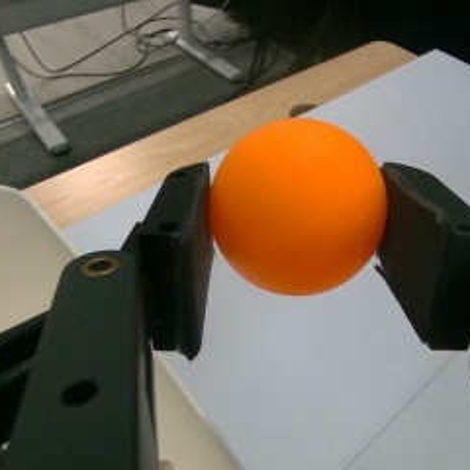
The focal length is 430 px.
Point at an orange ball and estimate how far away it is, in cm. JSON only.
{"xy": [298, 190], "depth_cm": 9.3}
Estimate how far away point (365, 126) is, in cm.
50.4
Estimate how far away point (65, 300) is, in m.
0.067
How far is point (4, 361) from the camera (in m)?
0.071
